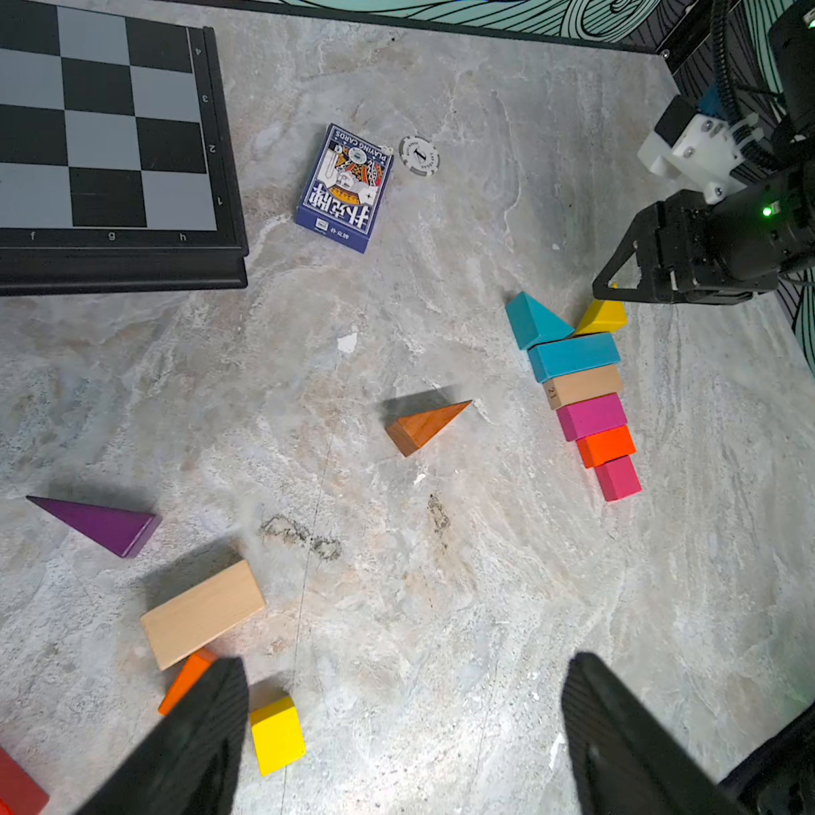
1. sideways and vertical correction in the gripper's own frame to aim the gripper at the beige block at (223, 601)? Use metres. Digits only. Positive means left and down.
[0.099, 0.112]
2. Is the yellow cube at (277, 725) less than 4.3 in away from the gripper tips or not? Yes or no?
no
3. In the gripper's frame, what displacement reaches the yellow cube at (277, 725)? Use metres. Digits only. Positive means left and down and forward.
[0.068, 0.166, 0.089]
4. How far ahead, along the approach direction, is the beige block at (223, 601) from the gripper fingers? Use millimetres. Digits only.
120
